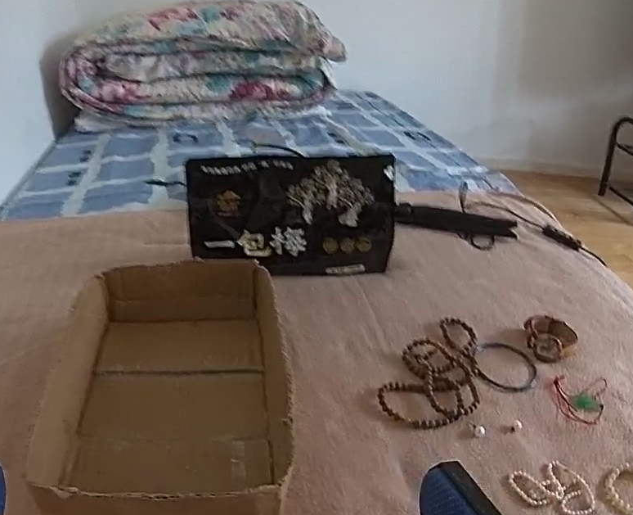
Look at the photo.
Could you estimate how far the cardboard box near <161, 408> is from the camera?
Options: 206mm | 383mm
383mm
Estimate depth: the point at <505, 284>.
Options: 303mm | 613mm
613mm
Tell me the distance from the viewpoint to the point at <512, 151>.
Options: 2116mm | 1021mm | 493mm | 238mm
2116mm
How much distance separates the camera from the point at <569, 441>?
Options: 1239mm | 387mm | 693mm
387mm
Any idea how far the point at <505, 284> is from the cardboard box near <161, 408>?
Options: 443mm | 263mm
443mm
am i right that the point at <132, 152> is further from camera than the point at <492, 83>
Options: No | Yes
No
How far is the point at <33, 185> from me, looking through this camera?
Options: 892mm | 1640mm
892mm
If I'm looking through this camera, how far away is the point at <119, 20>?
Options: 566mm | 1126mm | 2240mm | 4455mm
1126mm
